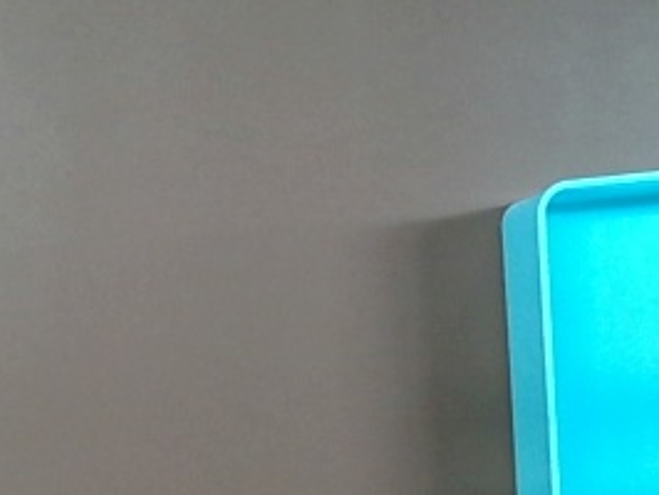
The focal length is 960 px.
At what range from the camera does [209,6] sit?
561mm

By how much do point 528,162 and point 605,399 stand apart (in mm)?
149

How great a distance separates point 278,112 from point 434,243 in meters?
0.119

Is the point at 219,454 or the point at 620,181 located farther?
the point at 219,454

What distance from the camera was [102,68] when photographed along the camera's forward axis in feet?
1.822

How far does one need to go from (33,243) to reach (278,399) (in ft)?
0.562

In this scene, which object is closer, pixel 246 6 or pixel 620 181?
pixel 620 181

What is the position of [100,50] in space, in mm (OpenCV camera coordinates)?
(-132, -112, 555)

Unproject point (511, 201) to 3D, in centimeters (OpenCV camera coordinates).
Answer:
(10.5, -2.5, 57.9)

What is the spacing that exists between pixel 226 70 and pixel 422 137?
4.69 inches

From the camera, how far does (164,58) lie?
1.832 ft

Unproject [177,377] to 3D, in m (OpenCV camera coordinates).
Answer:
(-0.091, 0.077, 0.561)

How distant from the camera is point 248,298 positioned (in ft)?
1.852

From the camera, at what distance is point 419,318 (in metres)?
0.574

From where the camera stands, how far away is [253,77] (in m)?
0.563

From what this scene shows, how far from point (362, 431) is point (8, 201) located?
249 millimetres

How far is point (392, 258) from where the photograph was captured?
572 mm

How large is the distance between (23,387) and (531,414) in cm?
29.3

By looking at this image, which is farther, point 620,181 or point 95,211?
point 95,211

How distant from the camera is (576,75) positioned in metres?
0.581

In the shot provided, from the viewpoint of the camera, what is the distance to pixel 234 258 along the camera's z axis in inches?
22.18
